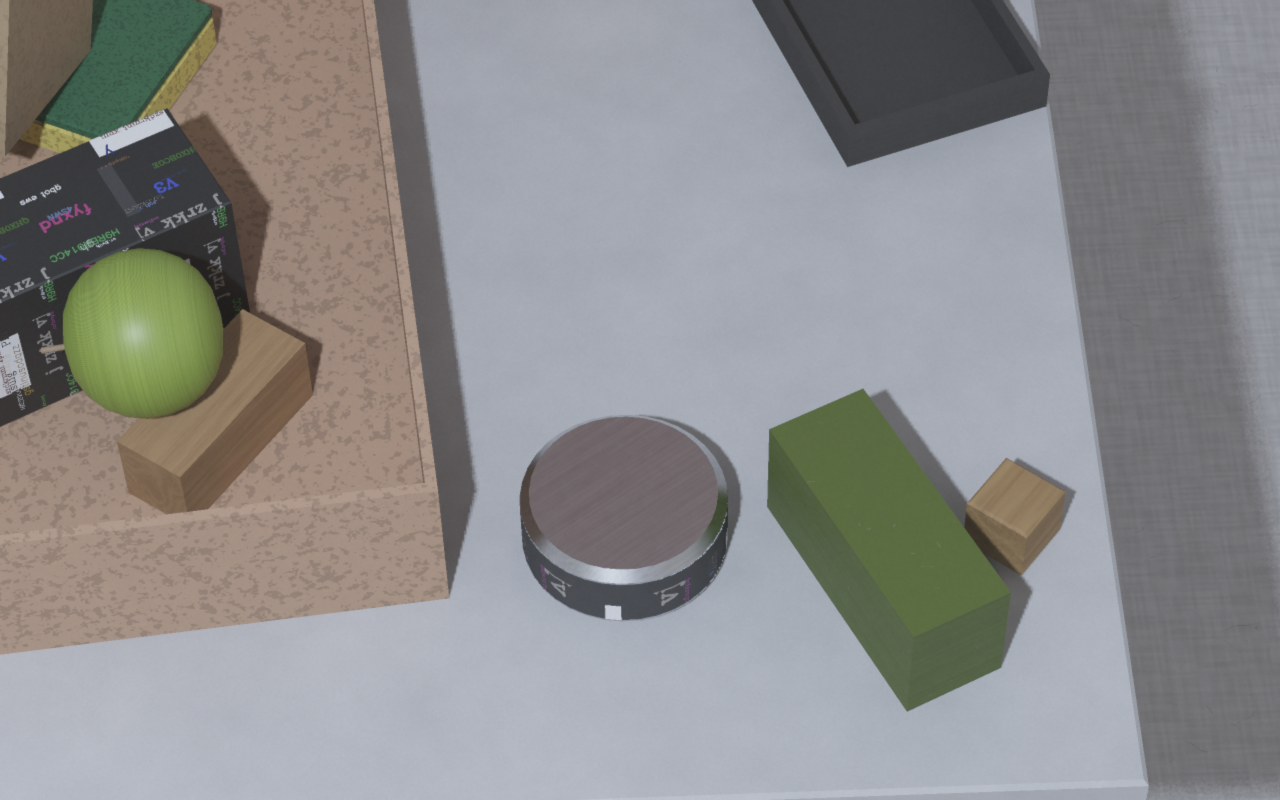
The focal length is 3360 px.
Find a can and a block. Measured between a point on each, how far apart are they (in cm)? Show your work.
Can: at (624, 517), depth ≈ 135.8 cm
Block: at (887, 549), depth ≈ 132.3 cm
Offset in the image plane ≈ 10.4 cm
Depth offset = 135.8 − 132.3 = 3.5 cm
Straight-line distance = √(offset in the image plane² + depth offset²) = √(10.4² + 3.5²) = 11.0 cm
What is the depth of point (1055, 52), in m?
2.531
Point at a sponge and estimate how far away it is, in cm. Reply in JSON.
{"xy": [126, 69], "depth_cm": 152.3}
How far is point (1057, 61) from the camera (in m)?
2.526
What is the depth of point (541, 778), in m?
1.324
